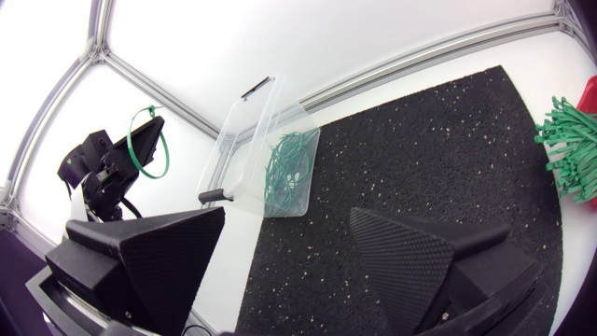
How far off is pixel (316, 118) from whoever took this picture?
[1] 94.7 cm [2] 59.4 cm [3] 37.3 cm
[2] 59.4 cm
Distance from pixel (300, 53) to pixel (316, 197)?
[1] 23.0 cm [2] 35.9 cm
[2] 35.9 cm
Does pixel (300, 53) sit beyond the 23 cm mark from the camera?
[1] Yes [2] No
[1] Yes
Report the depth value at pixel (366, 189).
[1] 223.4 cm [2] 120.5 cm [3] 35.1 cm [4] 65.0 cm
[3] 35.1 cm
